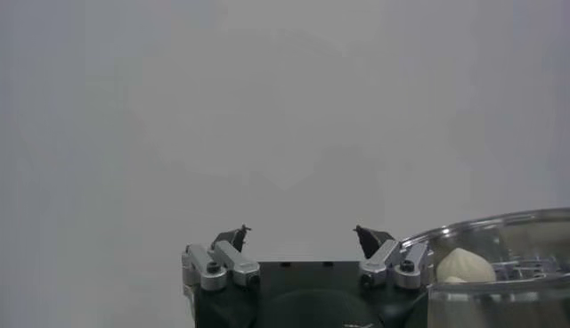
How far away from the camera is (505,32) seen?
2.188ft

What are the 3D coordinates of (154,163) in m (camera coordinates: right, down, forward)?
(-0.293, -0.004, 0.649)

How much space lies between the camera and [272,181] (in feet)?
2.130

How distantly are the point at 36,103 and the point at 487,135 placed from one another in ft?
3.321

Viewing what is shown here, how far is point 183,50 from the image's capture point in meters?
0.648

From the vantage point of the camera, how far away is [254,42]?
25.66 inches

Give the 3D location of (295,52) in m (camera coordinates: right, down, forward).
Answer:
(0.020, -0.252, 0.655)

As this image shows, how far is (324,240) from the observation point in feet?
2.115

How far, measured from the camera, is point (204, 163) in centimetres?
65.0

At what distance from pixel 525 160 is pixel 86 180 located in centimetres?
98.4

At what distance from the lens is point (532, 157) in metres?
0.654

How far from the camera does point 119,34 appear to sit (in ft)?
2.113

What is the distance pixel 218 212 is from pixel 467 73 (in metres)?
0.644

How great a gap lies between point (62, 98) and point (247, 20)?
1.459 feet

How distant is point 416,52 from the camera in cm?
66.1

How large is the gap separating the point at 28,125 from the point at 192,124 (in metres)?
0.364

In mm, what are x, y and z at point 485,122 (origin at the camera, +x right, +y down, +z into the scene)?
(452, -97, 658)

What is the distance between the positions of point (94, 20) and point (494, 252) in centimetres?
89.8
